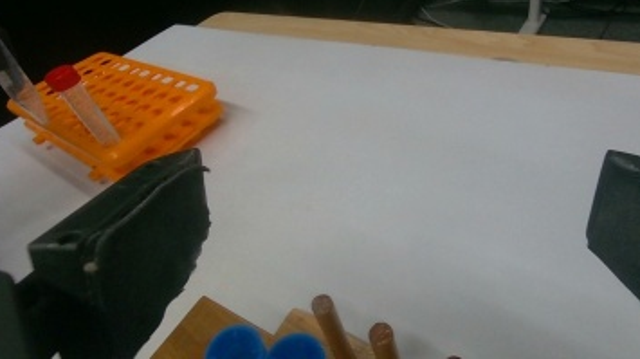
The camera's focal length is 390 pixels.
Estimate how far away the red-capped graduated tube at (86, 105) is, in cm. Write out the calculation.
Real size ≈ 7.4 cm
Endpoints: (54, 68), (118, 141)
Apparent size = √((118 - 54)² + (141 - 68)²) = 97 px
Depth = focal length × real size / apparent size = 390 × 7.4 / 97 = 29.8 cm
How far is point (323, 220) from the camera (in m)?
0.293
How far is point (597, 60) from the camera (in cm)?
41.0
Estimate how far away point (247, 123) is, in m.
0.408
